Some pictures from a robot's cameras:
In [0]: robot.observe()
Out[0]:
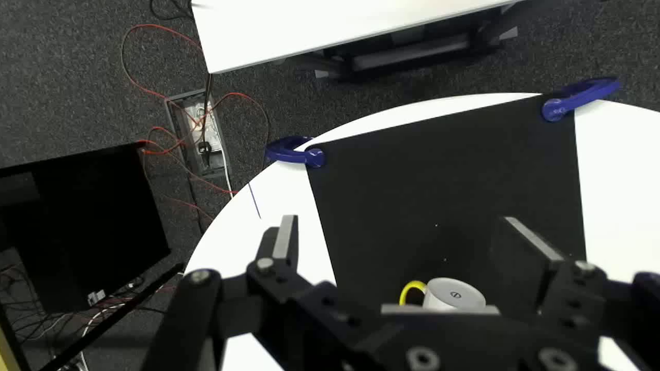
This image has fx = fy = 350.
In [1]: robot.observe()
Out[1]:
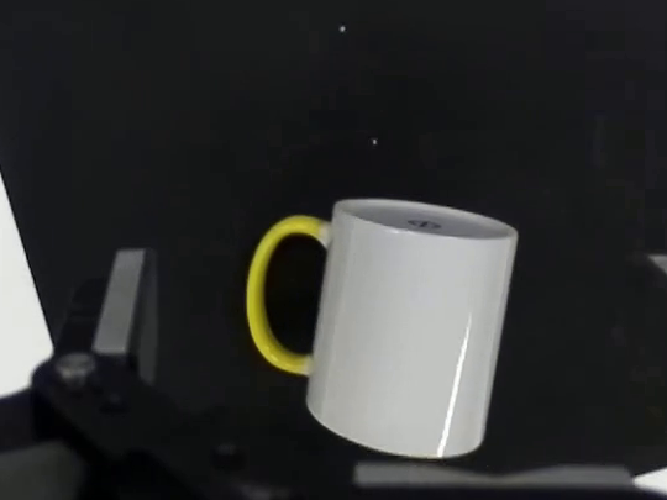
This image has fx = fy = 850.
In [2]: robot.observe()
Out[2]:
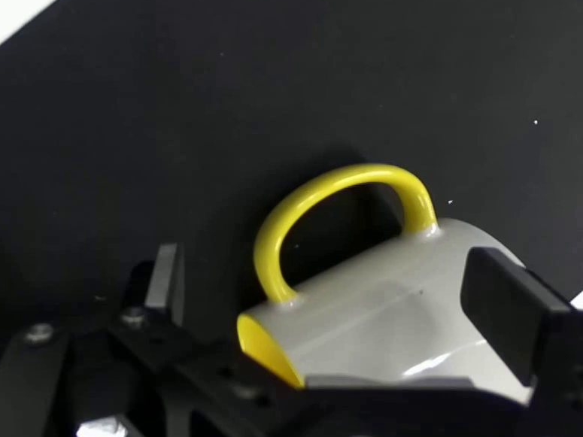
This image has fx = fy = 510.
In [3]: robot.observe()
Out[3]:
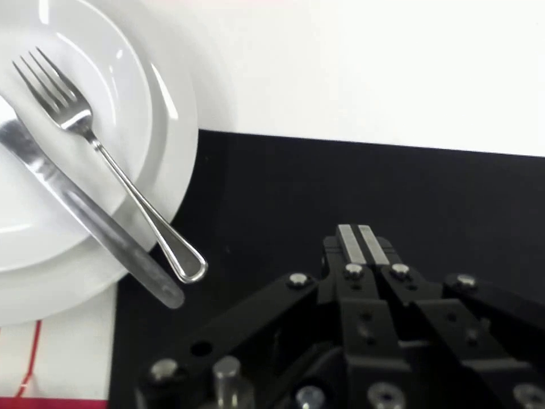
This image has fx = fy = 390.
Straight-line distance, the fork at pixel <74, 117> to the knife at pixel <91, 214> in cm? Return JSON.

{"result_cm": 7}

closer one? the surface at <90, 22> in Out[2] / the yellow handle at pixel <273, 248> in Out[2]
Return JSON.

{"result": "surface at <90, 22> in Out[2]"}

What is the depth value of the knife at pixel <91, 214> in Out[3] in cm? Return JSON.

{"result_cm": 23}

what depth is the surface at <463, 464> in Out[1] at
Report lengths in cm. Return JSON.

{"result_cm": 47}

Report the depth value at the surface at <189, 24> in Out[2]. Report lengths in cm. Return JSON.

{"result_cm": 15}

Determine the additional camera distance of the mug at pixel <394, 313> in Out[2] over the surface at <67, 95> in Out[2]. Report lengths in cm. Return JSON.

{"result_cm": 5}

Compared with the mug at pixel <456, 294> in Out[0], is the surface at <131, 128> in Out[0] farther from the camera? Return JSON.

{"result": true}

